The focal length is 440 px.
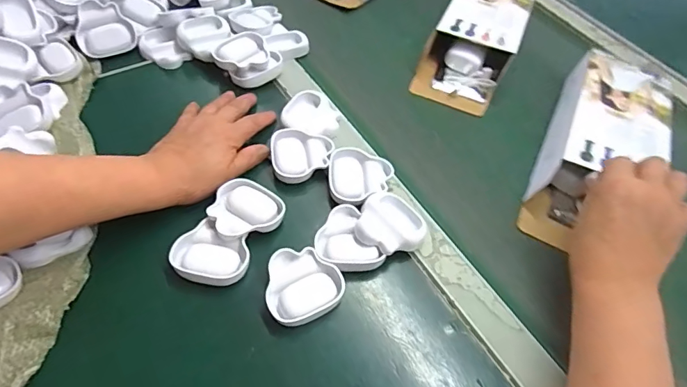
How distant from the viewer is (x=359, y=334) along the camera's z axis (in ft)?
1.161

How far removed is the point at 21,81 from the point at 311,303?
35.8 centimetres

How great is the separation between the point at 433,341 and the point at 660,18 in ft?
2.040

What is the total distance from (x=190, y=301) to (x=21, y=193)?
143 millimetres

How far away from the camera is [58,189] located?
1.049ft

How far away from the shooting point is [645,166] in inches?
14.35

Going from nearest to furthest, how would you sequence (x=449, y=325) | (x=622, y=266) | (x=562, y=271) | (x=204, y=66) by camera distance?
1. (x=622, y=266)
2. (x=449, y=325)
3. (x=562, y=271)
4. (x=204, y=66)

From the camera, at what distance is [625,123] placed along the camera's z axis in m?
0.449

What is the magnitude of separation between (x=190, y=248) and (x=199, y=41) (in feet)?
0.896

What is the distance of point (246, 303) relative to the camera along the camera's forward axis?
363 mm

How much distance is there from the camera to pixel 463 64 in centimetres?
54.0

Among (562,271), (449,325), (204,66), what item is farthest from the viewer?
(204,66)

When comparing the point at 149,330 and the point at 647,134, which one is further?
the point at 647,134

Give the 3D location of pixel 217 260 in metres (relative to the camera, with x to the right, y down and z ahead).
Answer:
(-0.106, 0.057, 0.371)

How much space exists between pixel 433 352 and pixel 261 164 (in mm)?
239

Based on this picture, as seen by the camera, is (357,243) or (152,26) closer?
(357,243)

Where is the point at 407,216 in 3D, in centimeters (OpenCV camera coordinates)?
(5.9, 2.1, 40.3)

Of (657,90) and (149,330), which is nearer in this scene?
(149,330)

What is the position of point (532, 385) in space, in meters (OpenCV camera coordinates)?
(0.146, 0.148, 0.340)

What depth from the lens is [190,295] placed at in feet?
1.191

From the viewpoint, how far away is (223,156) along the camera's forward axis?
41.3 cm

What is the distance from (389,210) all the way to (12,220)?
0.941 ft

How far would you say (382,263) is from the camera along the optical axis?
15.30 inches
